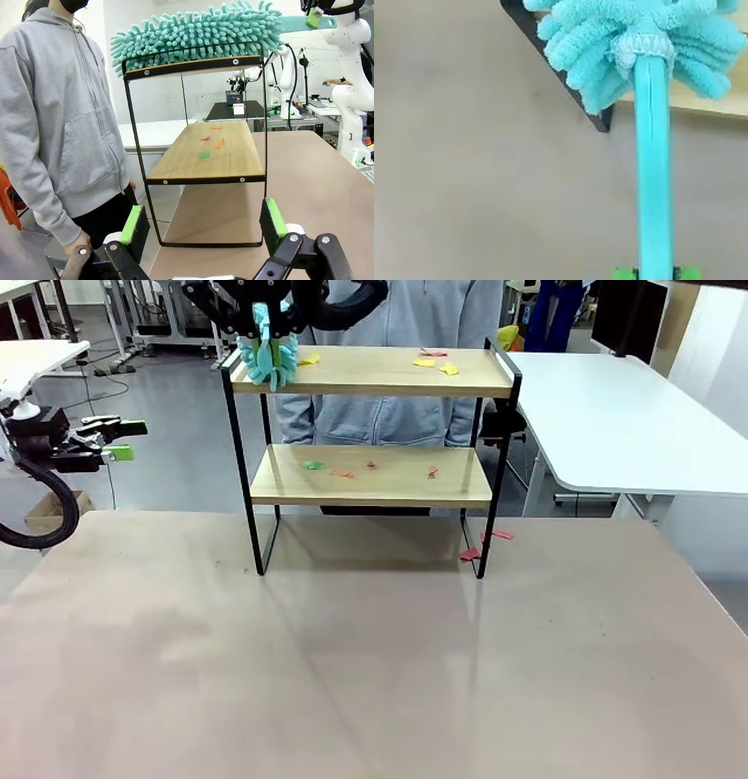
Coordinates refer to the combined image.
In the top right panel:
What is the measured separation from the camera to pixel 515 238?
58.6 centimetres

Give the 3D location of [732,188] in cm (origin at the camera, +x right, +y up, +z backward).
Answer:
(18.1, -5.1, -52.5)

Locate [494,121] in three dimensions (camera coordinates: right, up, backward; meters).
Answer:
(-0.080, 0.022, -0.614)

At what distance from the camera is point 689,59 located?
6.04 inches

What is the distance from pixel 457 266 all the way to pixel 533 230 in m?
0.107

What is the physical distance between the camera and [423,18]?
0.663 meters

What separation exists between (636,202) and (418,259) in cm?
27.7

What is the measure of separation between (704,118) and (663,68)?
1.375 ft

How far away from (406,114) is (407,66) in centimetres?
6.4

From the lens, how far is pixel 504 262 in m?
0.586

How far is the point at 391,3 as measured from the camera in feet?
2.242

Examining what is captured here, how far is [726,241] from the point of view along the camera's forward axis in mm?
520

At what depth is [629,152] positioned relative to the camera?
0.563 meters

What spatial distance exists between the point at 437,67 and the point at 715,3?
0.545 metres

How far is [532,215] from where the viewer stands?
1.916ft

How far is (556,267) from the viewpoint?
567 mm

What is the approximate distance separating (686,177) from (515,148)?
198 mm

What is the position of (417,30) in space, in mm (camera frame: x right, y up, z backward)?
(-192, 145, -664)
